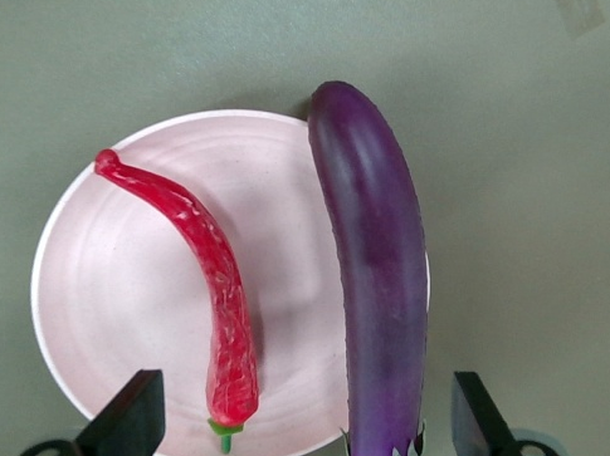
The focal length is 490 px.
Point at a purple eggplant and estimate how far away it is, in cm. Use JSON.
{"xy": [375, 269], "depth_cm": 21.9}
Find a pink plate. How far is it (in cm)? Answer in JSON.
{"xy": [125, 282], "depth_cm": 26.0}
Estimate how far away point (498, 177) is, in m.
0.284
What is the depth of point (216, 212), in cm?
26.0
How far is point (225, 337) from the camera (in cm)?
25.0
